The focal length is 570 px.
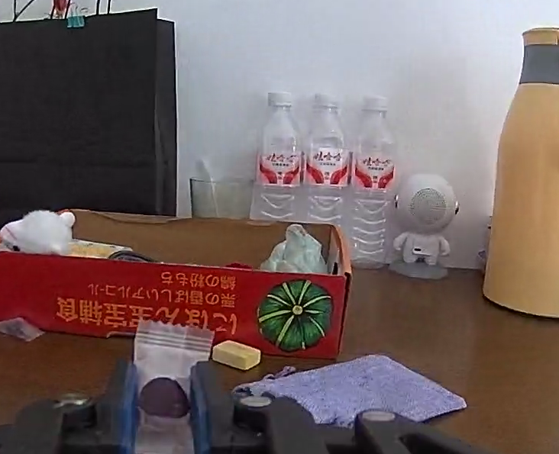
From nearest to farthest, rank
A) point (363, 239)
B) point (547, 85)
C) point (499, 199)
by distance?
point (547, 85) < point (499, 199) < point (363, 239)

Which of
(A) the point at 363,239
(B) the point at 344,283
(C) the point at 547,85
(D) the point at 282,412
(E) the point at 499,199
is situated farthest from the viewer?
(A) the point at 363,239

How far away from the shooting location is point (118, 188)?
26.92 inches

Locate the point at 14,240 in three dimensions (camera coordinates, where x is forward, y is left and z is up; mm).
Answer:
(438, 220, -11)

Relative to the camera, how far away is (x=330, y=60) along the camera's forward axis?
756mm

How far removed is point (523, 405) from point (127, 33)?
0.588 metres

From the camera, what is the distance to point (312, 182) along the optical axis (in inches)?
28.70

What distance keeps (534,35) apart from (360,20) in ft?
0.849

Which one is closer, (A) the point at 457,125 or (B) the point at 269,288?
(B) the point at 269,288

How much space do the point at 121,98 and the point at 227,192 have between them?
190mm

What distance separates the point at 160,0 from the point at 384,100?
0.340m

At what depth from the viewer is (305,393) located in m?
0.359

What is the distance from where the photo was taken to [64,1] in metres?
0.696

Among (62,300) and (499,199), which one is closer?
(62,300)

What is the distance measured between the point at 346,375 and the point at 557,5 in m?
0.654

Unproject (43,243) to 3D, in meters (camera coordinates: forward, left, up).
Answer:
(0.437, 0.193, -0.014)

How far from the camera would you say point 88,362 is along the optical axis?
15.82 inches

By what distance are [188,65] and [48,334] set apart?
1.495ft

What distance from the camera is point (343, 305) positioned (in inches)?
17.03

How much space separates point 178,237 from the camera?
0.656 metres

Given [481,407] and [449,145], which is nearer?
[481,407]

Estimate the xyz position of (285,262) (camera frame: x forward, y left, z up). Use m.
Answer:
(0.592, -0.007, -0.037)

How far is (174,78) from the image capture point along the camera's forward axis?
2.430 ft
